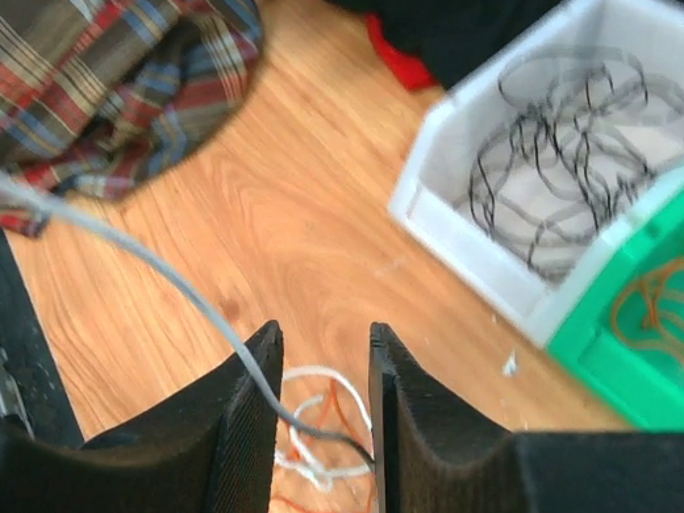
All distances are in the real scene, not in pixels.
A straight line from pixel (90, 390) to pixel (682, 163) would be 35.4 centimeters long.
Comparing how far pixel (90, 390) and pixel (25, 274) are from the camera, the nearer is pixel (90, 390).
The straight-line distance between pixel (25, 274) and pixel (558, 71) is 39.1 centimeters.
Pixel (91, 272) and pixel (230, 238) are 10.5 centimeters apart.
